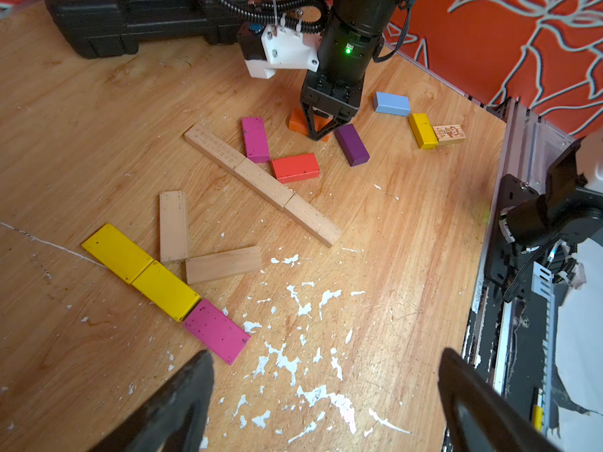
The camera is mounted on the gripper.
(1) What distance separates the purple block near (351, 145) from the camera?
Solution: approx. 36.8 cm
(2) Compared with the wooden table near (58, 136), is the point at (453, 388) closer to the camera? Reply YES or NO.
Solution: YES
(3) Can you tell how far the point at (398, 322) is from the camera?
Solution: approx. 30.3 cm
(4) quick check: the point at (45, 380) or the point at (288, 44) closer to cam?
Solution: the point at (45, 380)
